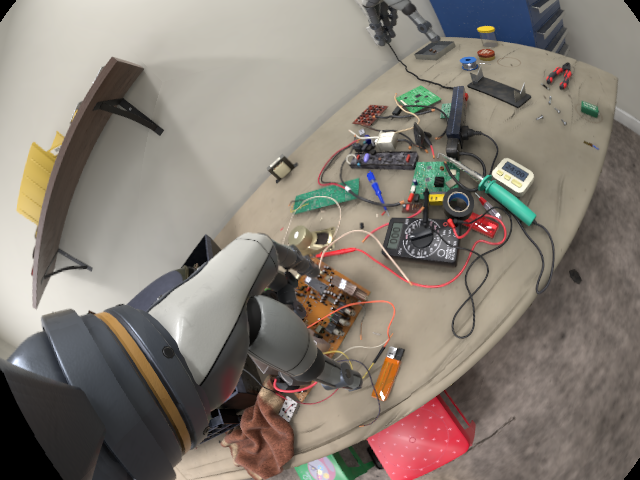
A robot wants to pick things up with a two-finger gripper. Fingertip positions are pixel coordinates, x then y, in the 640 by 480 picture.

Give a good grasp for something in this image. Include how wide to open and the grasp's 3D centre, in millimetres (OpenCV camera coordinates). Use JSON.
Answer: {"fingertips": [[376, 368], [404, 378]], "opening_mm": 45, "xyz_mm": [99, 190, 284]}

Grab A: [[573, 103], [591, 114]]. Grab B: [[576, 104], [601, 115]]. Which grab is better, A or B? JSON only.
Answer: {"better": "B", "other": "finger_hits_object"}

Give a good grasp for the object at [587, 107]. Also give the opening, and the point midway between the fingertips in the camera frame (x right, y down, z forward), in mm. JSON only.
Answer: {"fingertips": [[576, 105], [603, 118]], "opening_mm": 75, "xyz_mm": [580, -275, 191]}

